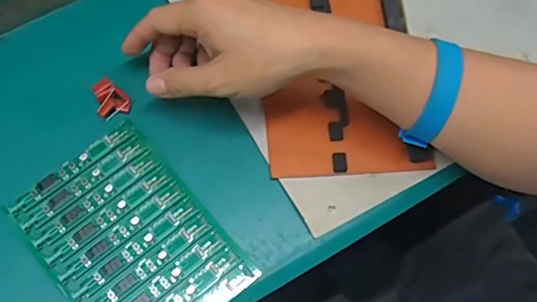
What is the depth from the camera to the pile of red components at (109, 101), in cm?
40.6
